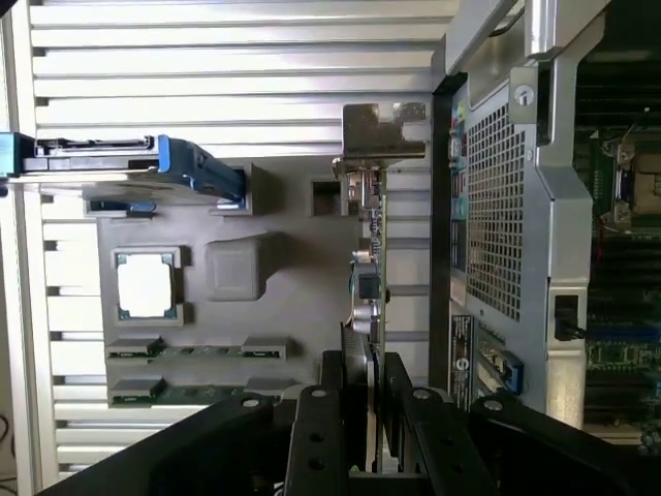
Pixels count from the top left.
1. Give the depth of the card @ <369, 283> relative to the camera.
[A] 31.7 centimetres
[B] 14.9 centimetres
B
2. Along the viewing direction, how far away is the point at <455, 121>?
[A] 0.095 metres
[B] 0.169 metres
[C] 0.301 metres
C
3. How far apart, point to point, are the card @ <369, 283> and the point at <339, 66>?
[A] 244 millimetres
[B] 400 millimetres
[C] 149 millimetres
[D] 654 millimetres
A
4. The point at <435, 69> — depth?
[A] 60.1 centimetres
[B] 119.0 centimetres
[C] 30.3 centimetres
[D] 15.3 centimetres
C
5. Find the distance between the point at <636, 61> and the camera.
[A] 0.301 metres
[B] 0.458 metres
A
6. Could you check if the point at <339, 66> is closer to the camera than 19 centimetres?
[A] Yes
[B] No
B
